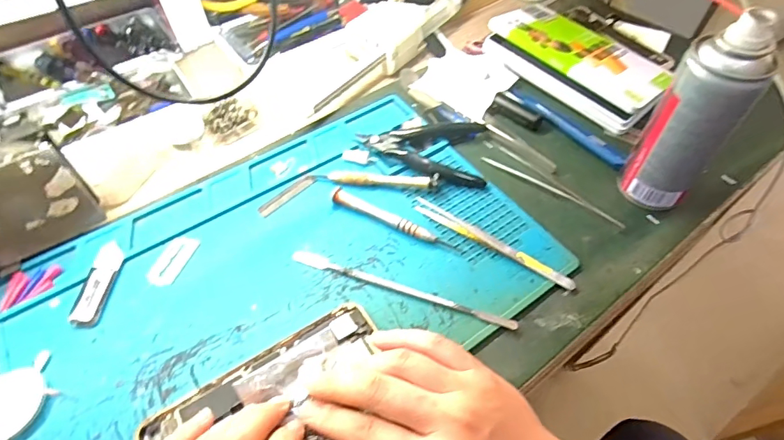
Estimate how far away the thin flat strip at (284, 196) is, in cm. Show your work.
Edges: (260, 215), (315, 175)
True span parallel to the image plane: about 5.9 cm
Apparent span = sqrt((315 - 260)^2 + (215 - 175)^2) = 68 px
Focal length: about 450 px
Distance = focal length * true span / apparent span = 450 * 5.9 / 68 = 39.0 cm
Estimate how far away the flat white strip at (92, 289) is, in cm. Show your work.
Edges: (117, 244), (79, 327)
True span parallel to the image plane: about 6.8 cm
Apparent span = sqrt((117 - 79)^2 + (327 - 244)^2) = 91 px
Distance = focal length * true span / apparent span = 450 * 6.8 / 91 = 33.6 cm
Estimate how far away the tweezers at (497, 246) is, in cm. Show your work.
Edges: (420, 205), (576, 287)
True span parallel to the image plane: about 13.8 cm
Apparent span = sqrt((576 - 420)^2 + (287 - 205)^2) = 176 px
Distance = focal length * true span / apparent span = 450 * 13.8 / 176 = 35.3 cm
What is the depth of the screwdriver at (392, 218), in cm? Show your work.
Edges: (332, 191), (454, 249)
True span parallel to the image plane: about 10.9 cm
Apparent span = sqrt((454 - 332)^2 + (249 - 191)^2) = 135 px
Distance = focal length * true span / apparent span = 450 * 10.9 / 135 = 36.3 cm
